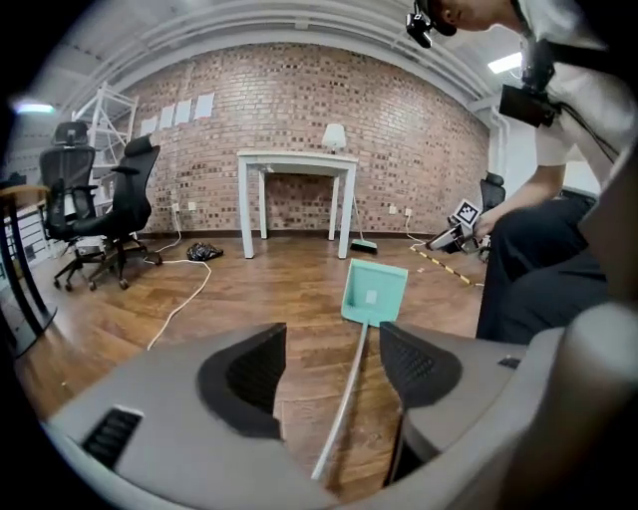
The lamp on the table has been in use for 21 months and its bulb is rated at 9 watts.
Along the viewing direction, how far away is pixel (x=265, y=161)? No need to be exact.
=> Around 83 cm
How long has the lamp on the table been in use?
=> The lamp has been in use for 21 months.
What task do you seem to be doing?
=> I seem to be handling a long-handled dustpan, perhaps to sweep the floor.
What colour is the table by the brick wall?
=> The table is white.
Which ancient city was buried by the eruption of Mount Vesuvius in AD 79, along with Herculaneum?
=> Pompeii was buried by that eruption along with Herculaneum.
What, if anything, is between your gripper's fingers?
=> A long, thin pale handle.
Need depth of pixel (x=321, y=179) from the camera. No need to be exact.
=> Around 143 cm
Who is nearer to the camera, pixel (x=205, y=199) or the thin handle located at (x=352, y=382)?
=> The thin handle located at (x=352, y=382)
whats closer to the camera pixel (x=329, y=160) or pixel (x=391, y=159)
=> Pixel (x=329, y=160)
